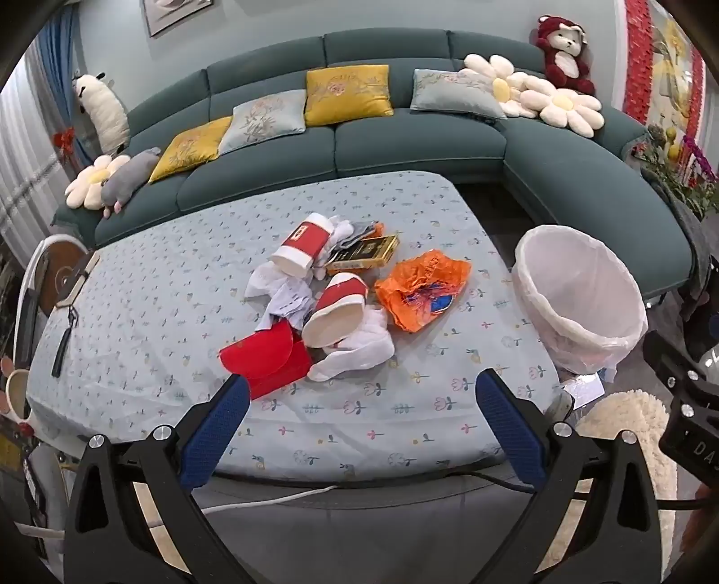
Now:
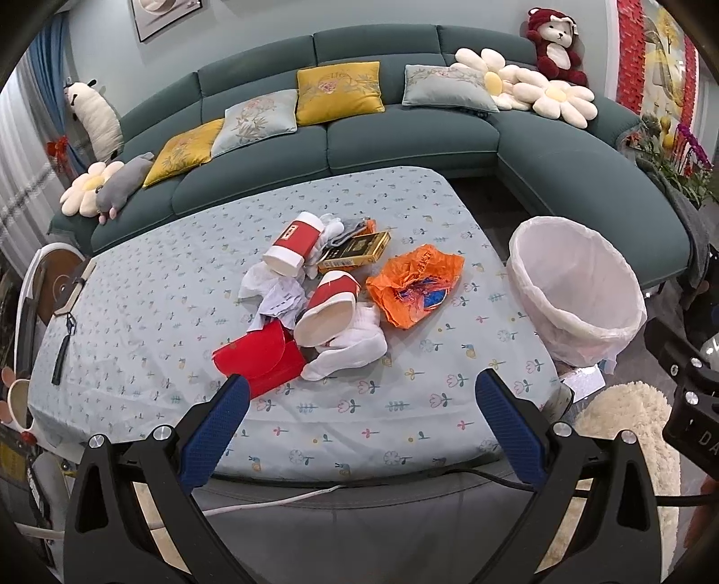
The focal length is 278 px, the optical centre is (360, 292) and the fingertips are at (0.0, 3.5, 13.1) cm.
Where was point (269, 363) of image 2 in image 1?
[276, 362]
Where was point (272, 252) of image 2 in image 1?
[281, 252]
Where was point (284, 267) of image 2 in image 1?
[293, 267]
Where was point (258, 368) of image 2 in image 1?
[264, 367]
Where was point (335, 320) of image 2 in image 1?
[343, 322]
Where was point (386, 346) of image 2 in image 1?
[393, 349]
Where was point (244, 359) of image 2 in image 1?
[250, 358]
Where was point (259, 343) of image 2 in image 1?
[267, 343]
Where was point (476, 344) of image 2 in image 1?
[480, 349]
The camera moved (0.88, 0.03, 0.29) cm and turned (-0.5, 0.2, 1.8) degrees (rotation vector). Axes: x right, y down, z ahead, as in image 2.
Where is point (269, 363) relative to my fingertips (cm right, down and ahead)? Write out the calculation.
In image 1: (276, 362)
Lens distortion: small
Without the rotation = (276, 362) rotated by (0.5, -0.2, -1.8) degrees = (277, 362)
Disparity in x = 277 - 269 = 8 px, too small to triangulate
Estimated depth ≈ 28.1 cm
Right of the camera ≈ -9.8 cm
Down from the camera ≈ 7.7 cm
From the fingertips = (right, down, depth) - fingertips = (-9.8, 7.7, 28.1) - (0.0, 3.5, 13.1) = (-9.8, 4.2, 15.0) cm
Is that point where the fingertips would close? no
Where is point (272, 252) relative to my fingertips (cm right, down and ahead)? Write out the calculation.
In image 1: (281, 252)
Lens distortion: small
Without the rotation = (281, 252) rotated by (0.5, -0.2, -1.8) degrees = (279, 252)
Disparity in x = 279 - 272 = 7 px, too small to triangulate
Estimated depth ≈ 35.5 cm
Right of the camera ≈ -11.7 cm
Down from the camera ≈ -5.3 cm
From the fingertips = (right, down, depth) - fingertips = (-11.7, -5.3, 35.5) - (0.0, 3.5, 13.1) = (-11.7, -8.8, 22.4) cm
Is that point where the fingertips would close? no
